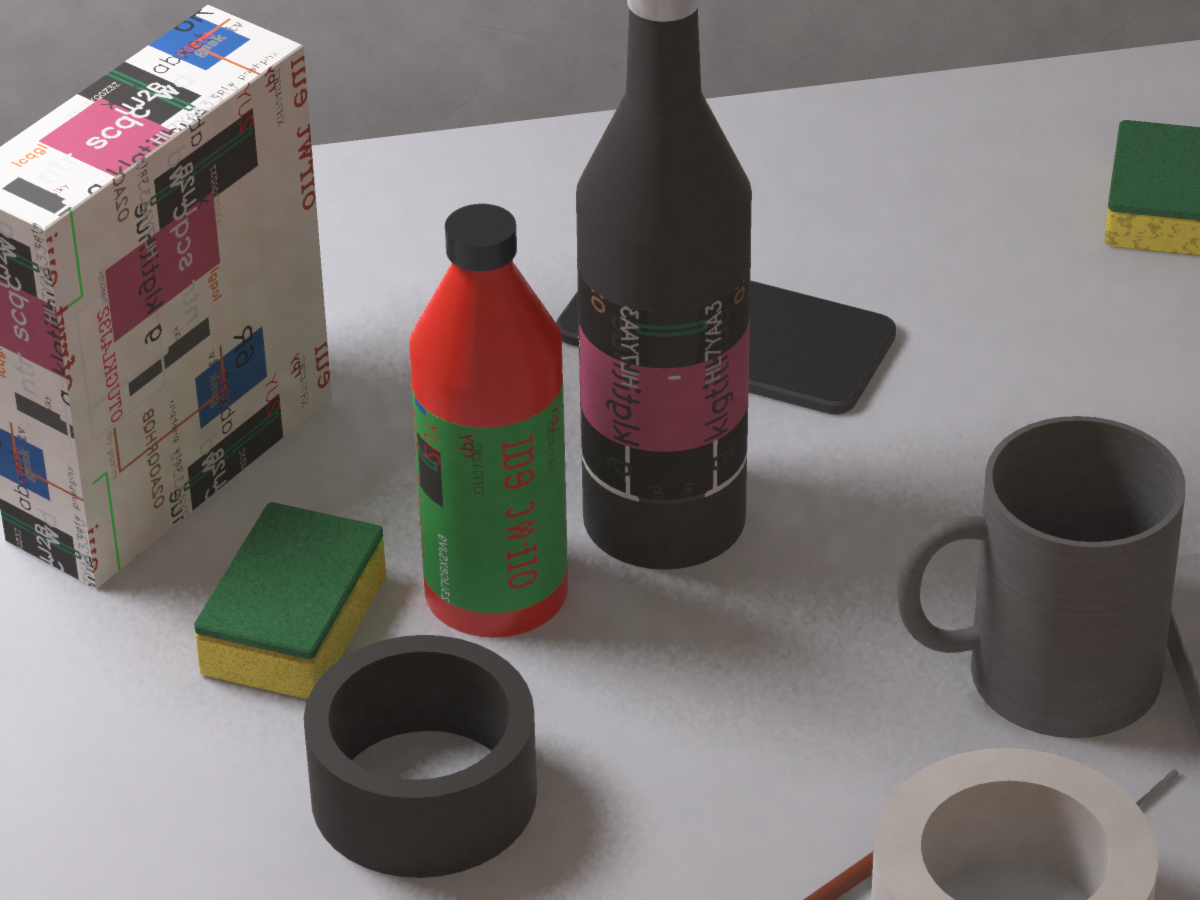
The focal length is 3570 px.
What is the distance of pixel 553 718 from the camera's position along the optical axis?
1.562 m

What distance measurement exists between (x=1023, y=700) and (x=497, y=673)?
0.229 m

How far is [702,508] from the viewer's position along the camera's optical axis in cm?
161.6

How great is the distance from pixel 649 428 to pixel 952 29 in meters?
0.768

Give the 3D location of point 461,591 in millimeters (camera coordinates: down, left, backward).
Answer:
(63, 62, -1588)

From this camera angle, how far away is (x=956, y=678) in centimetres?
157.8

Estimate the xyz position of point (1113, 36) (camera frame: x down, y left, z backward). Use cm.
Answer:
(-26.6, -33.1, -230.2)

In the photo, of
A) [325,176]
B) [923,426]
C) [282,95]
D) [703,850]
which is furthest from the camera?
[325,176]

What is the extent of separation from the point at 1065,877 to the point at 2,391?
51.1 centimetres

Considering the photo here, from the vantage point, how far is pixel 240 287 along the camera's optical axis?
1.630 m

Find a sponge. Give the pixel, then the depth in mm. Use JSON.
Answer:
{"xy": [290, 599], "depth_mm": 1576}

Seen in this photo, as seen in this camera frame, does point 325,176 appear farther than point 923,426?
Yes

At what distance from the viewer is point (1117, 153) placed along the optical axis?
5.993ft

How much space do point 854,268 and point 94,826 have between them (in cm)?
51.3

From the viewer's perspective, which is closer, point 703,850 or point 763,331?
point 703,850

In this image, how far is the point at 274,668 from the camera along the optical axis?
156.5cm

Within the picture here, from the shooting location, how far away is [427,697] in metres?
1.544

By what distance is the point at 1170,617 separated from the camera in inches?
62.20
